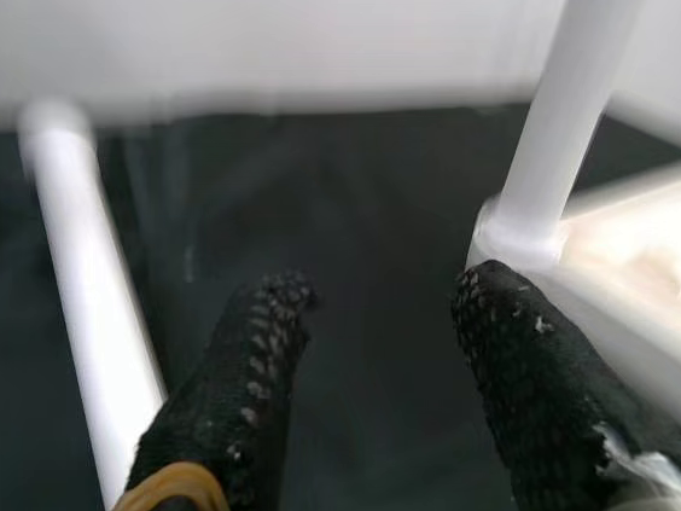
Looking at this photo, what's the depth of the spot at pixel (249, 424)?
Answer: 5.9cm.
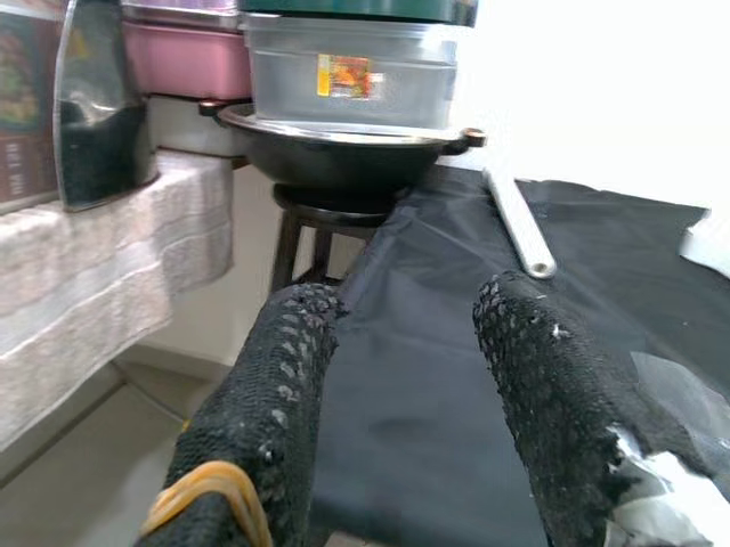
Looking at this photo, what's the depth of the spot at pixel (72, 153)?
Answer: 49.9cm.
